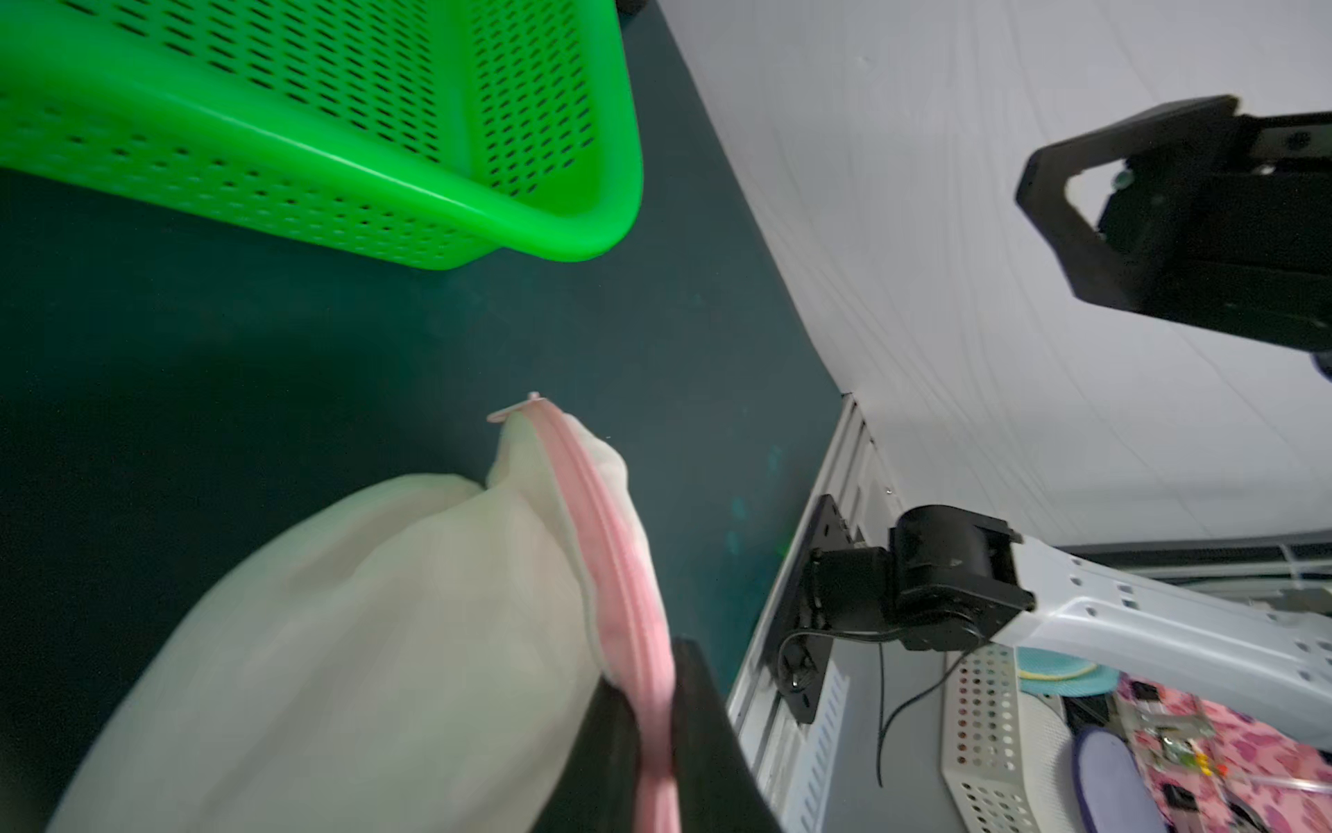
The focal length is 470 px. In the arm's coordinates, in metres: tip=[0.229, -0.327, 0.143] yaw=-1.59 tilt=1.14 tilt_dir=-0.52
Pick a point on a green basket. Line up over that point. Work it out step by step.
Green basket: at (409, 131)
Going straight down, the gripper lands at: (406, 657)
Error right in the image ≈ -0.052 m
Error up in the image ≈ 0.216 m
Image right, in the arm's axes = (cos(yaw), sin(yaw)) = (cos(-1.59), sin(-1.59)) = (-0.019, -1.000)
Image up, in the arm's axes = (-sin(yaw), cos(yaw)) = (1.000, -0.019)
Move = error right * image right + error up * image up = -0.052 * (-0.019, -1.000) + 0.216 * (1.000, -0.019) = (0.217, 0.048) m
New position = tip + move = (0.229, -0.327) + (0.217, 0.048) = (0.446, -0.279) m
Length of the move = sqrt(0.217^2 + 0.048^2) = 0.222 m
Lined up before moving (within 0.02 m)? 0.222 >= 0.02, so no
